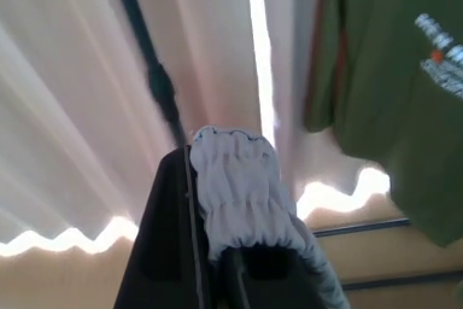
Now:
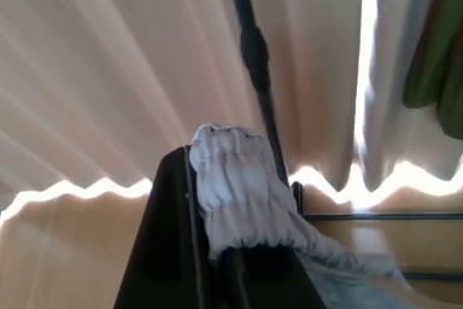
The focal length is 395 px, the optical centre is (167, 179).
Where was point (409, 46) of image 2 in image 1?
[300, 77]
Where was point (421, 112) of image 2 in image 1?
[320, 136]
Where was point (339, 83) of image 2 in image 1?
[245, 115]
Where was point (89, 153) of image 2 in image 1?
[8, 206]
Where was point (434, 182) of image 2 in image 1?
[340, 198]
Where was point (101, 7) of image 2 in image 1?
[7, 54]
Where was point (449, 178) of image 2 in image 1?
[351, 192]
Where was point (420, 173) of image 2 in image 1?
[327, 191]
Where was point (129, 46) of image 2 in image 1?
[40, 92]
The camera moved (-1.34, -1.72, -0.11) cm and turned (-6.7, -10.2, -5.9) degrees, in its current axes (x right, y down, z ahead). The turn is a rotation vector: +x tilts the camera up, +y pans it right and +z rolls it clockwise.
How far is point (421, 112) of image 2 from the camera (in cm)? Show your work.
Match in image 1: (320, 136)
Lens distortion: small
Corrected for the turn = (320, 136) rotated by (6.7, 10.2, 5.9) degrees = (418, 104)
Shift in y = 104 - 112 = -8 px, too small to triangulate
Depth by eye: about 89.3 cm
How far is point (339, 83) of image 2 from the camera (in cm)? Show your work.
Match in image 1: (245, 115)
Lens distortion: small
Corrected for the turn = (245, 115) rotated by (6.7, 10.2, 5.9) degrees = (334, 74)
Shift in y = 74 - 83 = -9 px, too small to triangulate
Depth by eye: about 84.0 cm
